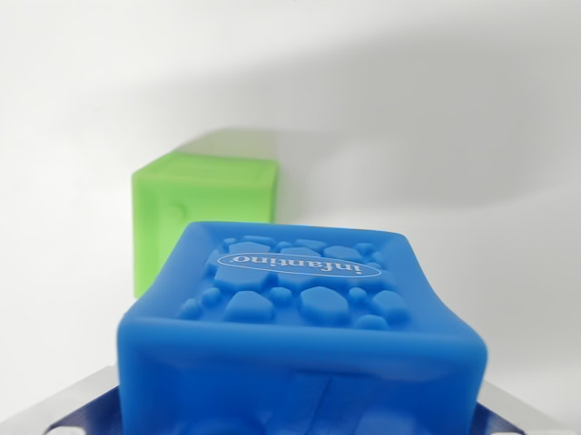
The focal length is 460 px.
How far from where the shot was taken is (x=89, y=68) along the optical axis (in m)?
0.217

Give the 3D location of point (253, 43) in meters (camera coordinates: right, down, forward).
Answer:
(-0.020, -0.081, 0.213)

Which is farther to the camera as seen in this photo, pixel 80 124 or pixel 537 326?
pixel 537 326

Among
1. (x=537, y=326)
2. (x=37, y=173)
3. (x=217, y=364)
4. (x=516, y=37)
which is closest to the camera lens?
(x=217, y=364)

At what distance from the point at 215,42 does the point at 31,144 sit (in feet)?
0.343

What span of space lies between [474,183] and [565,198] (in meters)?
0.046

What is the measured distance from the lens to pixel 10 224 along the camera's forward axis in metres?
0.240

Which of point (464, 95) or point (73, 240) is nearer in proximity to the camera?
point (464, 95)

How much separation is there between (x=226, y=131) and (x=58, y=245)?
0.108 m

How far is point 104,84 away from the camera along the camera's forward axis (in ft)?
0.720

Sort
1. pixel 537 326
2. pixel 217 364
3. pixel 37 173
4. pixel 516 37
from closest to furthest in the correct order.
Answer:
pixel 217 364, pixel 516 37, pixel 37 173, pixel 537 326

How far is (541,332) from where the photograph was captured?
25.3 centimetres

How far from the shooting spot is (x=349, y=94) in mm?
219

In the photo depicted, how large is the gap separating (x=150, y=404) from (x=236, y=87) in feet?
0.566

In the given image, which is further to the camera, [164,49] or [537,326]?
[537,326]

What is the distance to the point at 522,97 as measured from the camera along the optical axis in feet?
0.716

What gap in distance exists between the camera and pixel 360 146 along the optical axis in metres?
0.226

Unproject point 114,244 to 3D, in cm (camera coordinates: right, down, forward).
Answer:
(-9.6, 1.3, 24.2)

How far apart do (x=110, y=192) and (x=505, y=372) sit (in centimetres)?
23.6

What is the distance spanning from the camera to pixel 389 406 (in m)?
0.075

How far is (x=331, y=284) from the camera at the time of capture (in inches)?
3.35

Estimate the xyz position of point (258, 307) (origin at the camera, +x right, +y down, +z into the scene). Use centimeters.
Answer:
(-0.6, 1.4, 7.4)
